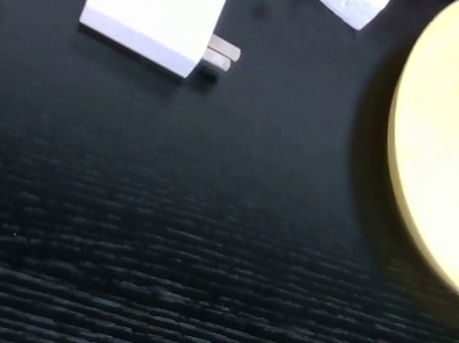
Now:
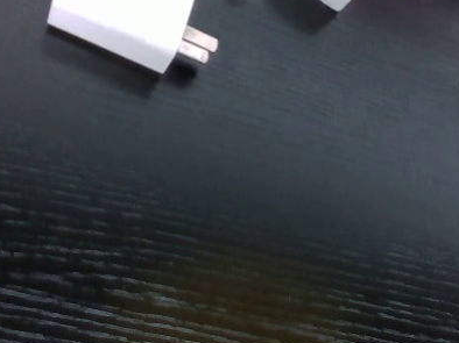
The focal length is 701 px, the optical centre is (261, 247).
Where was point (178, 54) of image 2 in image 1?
[202, 60]
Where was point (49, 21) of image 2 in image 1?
[81, 20]
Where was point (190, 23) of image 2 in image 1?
[216, 32]
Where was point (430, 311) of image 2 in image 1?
[424, 326]
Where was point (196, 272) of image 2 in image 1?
[202, 271]
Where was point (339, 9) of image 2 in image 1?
[358, 28]
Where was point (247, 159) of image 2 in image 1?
[259, 166]
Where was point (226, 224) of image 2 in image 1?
[234, 227]
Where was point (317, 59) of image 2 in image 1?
[334, 75]
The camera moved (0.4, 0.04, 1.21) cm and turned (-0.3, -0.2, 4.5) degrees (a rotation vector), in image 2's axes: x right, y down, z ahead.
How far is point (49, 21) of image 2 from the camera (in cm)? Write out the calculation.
Same point in image 1: (81, 20)
Lens distortion: small
Without the rotation = (81, 20) rotated by (0.3, 0.2, -4.5) degrees = (66, 31)
Disparity in x = 66 - 49 = 17 px
Pixels from centre = 66 - 261 = -195 px
Depth = (focal length · move right - pixels from centre · move ahead) / disparity = (701 · 0.4 - (-195) · 1.21) / 17 = (280.4 - (-235.95)) / 17 = 516.35 / 17 = 30.4 cm
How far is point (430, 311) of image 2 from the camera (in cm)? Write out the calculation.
Same point in image 1: (424, 326)
Lens distortion: small
Without the rotation = (424, 326) rotated by (0.3, 0.2, -4.5) degrees = (432, 309)
Disparity in x = 432 - 430 = 2 px, too small to triangulate
Depth ≈ 35.5 cm
